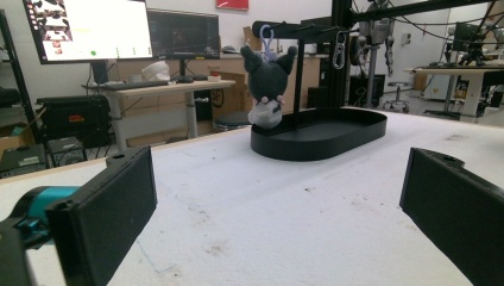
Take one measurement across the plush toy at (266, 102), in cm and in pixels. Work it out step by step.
Actual size: about 10.6 cm
Edge pixels: (266, 128), (268, 62)
Size in the image = sqrt((268 - 266)^2 + (128 - 62)^2) = 66 px
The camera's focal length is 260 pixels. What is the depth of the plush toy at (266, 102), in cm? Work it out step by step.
Depth = focal length * actual size / size in the image = 260 * 10.6 / 66 = 41.8 cm
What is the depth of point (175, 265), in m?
0.182
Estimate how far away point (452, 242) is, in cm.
7.3
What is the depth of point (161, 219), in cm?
23.5
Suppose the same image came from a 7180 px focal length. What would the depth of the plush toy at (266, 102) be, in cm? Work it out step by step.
Depth = focal length * actual size / size in the image = 7180 * 10.6 / 66 = 1153.2 cm
